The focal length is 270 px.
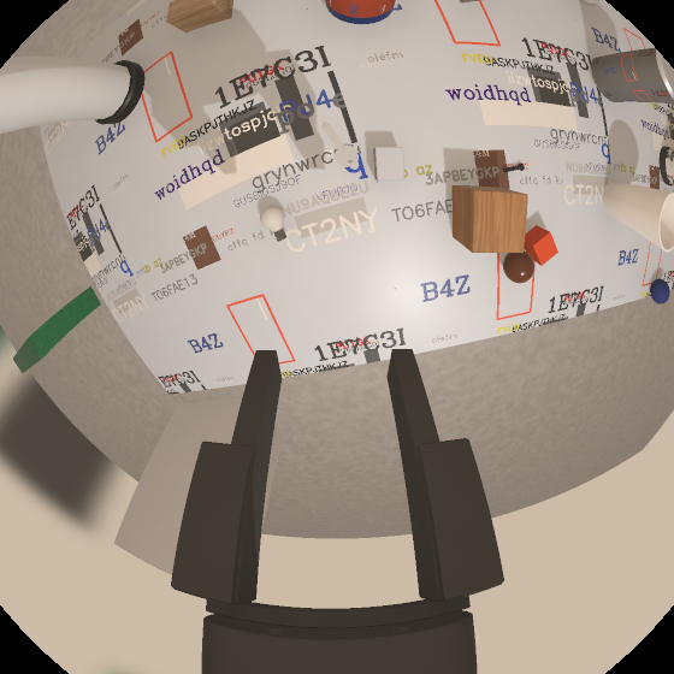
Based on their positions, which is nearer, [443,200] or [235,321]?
[443,200]

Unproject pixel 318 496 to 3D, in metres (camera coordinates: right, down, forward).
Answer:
(-0.185, 1.579, 2.327)

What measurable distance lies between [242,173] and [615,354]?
2.250 meters

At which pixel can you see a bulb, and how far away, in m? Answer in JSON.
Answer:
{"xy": [273, 220], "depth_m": 0.244}

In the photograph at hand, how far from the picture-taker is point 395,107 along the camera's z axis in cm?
18.9

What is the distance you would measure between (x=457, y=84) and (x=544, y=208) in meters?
0.172

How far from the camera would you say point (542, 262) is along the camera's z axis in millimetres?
237

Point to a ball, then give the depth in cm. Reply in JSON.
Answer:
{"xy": [519, 266], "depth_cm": 23.8}

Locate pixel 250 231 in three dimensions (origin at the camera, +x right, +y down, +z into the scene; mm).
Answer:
(-97, -118, 275)

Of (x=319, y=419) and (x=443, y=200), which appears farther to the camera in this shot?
(x=319, y=419)

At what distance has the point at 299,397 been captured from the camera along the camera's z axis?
4.749 feet

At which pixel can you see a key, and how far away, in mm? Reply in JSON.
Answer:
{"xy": [342, 149], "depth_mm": 218}

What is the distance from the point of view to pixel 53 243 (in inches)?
35.90

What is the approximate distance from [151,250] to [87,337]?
1.861m

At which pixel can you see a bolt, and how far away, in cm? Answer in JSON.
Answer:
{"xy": [514, 167], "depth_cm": 20.2}

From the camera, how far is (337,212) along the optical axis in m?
0.259

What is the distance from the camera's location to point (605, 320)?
3.307 feet

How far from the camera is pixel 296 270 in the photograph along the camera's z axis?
0.986ft

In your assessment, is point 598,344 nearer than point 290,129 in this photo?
No

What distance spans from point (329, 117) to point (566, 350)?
5.469 feet

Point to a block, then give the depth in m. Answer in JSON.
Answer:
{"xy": [489, 218], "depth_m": 0.195}

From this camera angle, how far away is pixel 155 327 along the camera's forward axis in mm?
363
